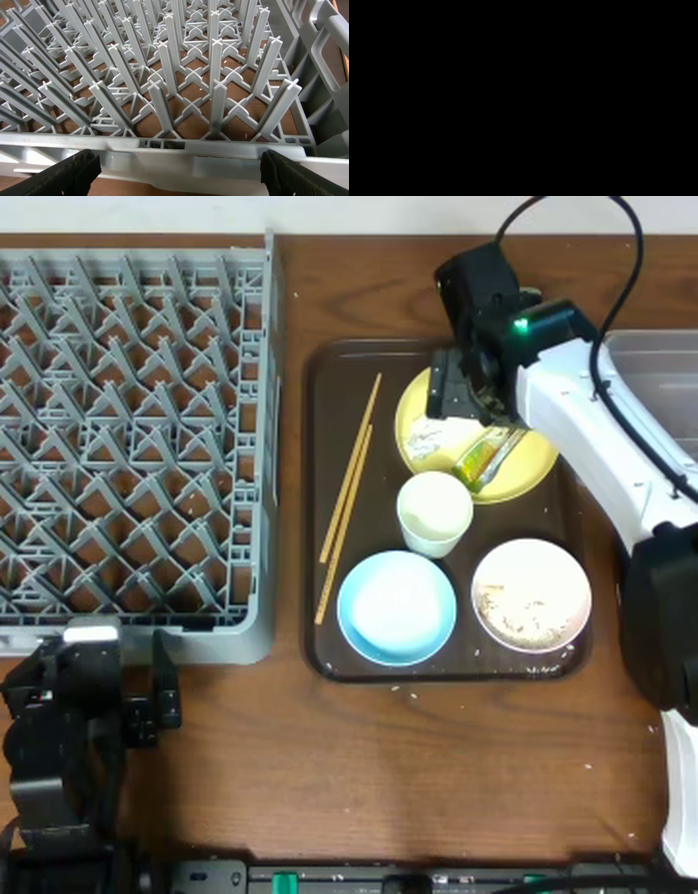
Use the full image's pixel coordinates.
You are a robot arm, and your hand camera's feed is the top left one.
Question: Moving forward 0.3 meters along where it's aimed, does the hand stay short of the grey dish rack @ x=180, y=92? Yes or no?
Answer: no

